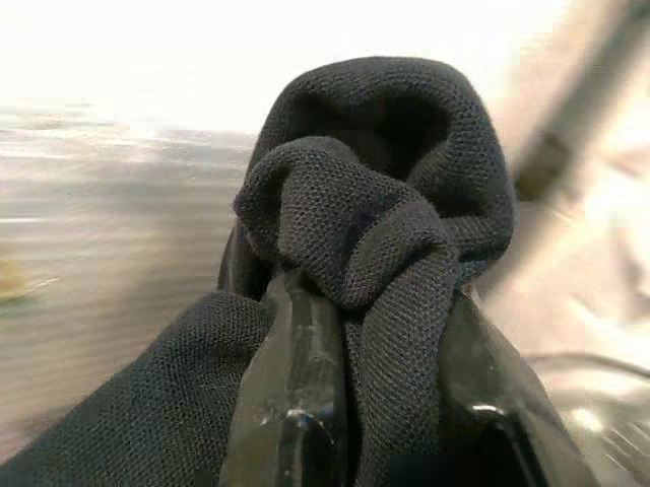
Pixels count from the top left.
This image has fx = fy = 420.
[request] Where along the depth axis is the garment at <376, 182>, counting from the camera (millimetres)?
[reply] 73mm
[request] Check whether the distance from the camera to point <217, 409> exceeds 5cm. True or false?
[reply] true
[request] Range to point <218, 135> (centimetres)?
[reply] 18cm
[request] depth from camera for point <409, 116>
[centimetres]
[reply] 8cm
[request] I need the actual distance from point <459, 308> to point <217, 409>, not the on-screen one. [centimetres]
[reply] 5cm
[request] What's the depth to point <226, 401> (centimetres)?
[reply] 8cm
